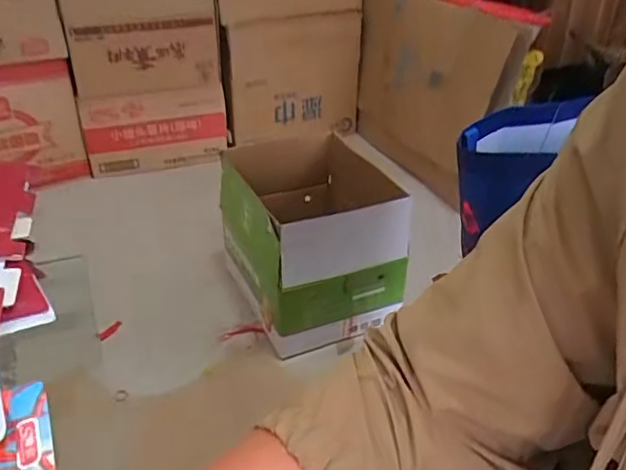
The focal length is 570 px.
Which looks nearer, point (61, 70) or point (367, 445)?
point (367, 445)

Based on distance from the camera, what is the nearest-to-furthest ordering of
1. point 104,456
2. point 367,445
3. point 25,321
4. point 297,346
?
point 367,445, point 25,321, point 104,456, point 297,346

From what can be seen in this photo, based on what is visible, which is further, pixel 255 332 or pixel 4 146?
pixel 4 146

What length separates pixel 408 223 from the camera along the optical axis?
1086mm

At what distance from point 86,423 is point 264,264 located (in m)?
0.428

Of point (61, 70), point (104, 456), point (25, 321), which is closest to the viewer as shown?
point (25, 321)

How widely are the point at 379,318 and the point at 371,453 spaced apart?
901 millimetres

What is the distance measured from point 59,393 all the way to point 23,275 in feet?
2.030

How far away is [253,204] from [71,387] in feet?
1.613

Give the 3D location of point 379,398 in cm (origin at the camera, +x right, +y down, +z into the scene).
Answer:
(3.8, 9.4, 32.7)

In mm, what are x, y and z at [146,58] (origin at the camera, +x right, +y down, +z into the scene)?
(-487, -516, 1665)

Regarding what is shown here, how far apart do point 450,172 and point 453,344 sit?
1.437 metres

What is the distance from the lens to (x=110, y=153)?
70.53 inches

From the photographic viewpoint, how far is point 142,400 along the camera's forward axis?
1.079 metres

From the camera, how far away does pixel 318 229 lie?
986 millimetres

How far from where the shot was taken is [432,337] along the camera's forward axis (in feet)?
1.027

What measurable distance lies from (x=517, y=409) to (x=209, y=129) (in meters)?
1.616

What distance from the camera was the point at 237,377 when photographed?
1136 millimetres

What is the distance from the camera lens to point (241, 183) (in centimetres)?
120.7

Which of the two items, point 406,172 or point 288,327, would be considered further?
point 406,172

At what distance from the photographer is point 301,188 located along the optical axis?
1347 millimetres

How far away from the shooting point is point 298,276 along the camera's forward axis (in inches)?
40.33

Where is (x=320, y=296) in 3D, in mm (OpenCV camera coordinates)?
(16, 120, 1105)
